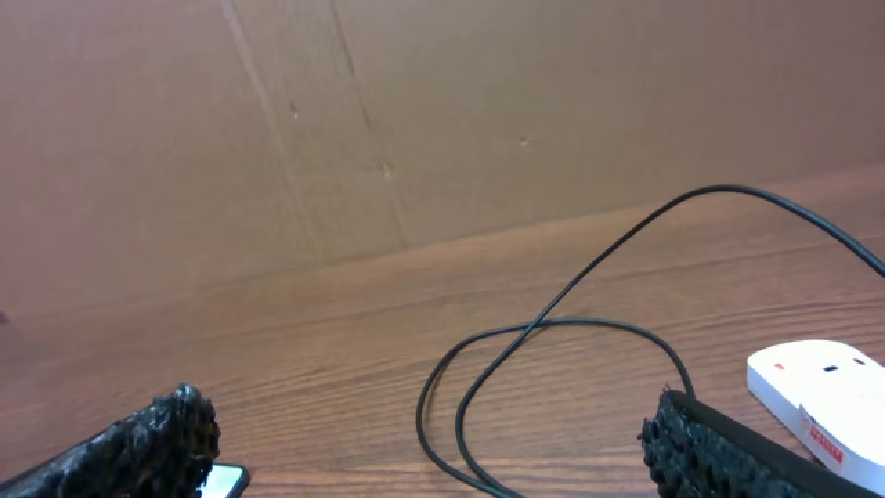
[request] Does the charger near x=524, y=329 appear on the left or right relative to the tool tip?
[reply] It's right for the charger near x=524, y=329.
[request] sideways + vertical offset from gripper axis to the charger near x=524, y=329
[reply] Move the gripper 7.8 cm right and 17.1 cm down.
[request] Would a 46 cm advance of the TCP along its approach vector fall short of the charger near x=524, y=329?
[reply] no
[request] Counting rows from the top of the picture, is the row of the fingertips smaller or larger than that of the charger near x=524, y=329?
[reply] The row number is larger for the fingertips.
